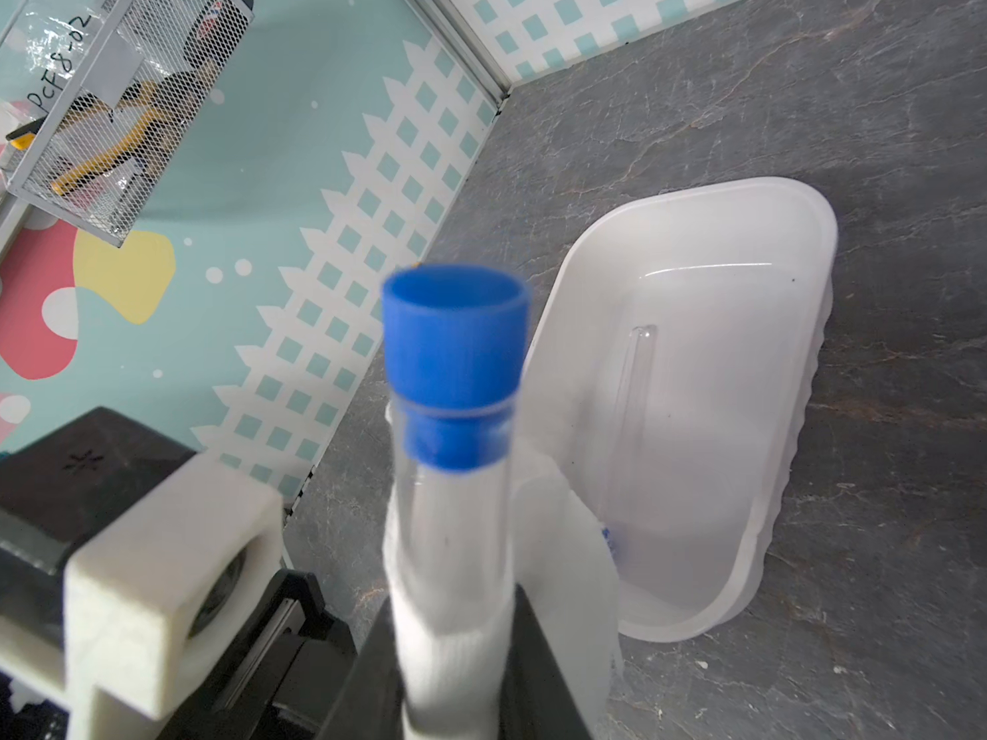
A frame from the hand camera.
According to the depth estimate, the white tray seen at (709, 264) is 31.9 cm from the camera.
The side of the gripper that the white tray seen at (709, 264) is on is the right.
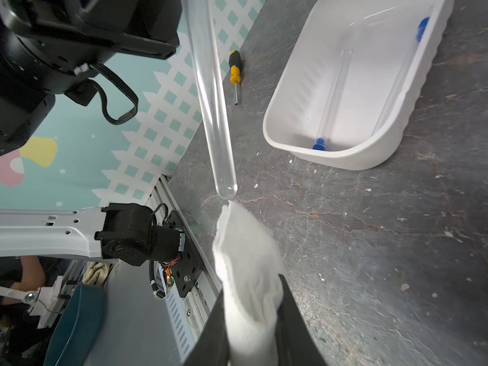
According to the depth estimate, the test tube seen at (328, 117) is 29.1 cm from the camera.
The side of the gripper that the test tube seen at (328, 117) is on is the right.
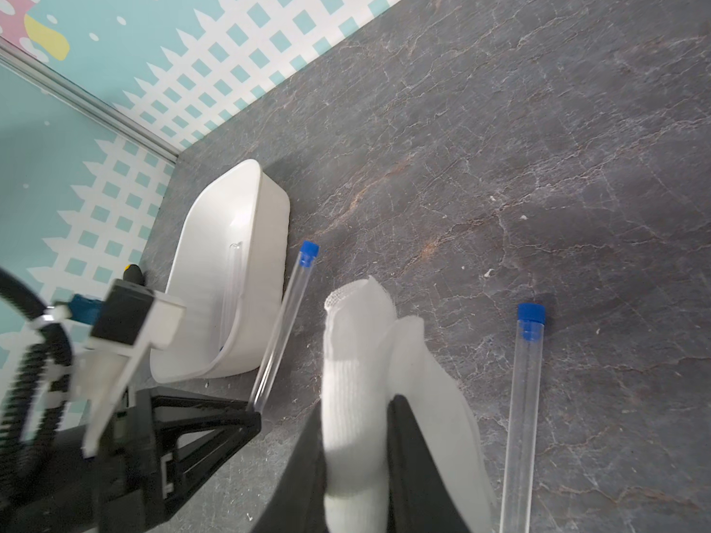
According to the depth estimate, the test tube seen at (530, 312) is 20.8 cm from the camera.
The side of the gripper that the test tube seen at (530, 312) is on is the right.
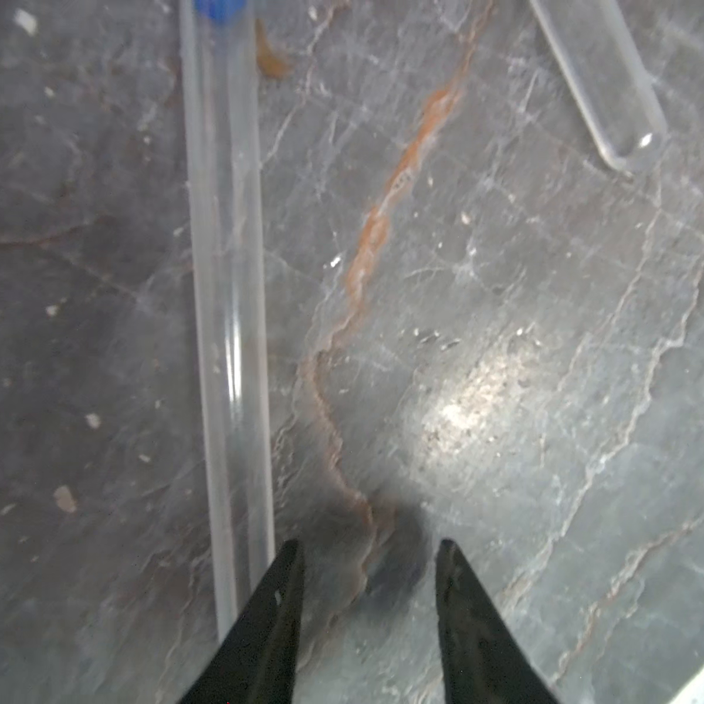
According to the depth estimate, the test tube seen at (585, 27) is 9.7 cm from the camera.
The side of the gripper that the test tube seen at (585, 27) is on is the right.
